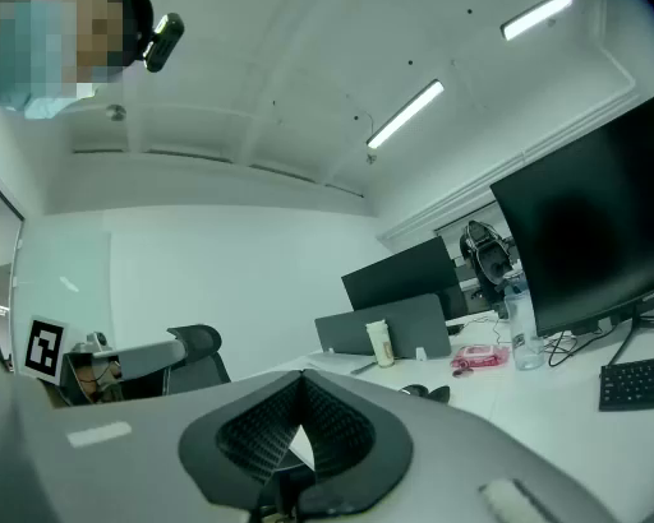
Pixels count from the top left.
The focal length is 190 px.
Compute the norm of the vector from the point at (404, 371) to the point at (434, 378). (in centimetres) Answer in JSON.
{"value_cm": 14.2}

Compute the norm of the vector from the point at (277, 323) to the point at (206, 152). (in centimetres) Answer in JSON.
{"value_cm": 270.6}

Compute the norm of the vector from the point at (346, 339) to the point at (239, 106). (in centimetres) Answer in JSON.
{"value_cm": 278.1}

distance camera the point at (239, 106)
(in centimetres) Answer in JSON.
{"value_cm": 189.6}

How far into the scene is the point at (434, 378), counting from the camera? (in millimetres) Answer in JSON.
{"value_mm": 515}

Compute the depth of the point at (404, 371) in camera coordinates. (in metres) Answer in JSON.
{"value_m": 0.638}

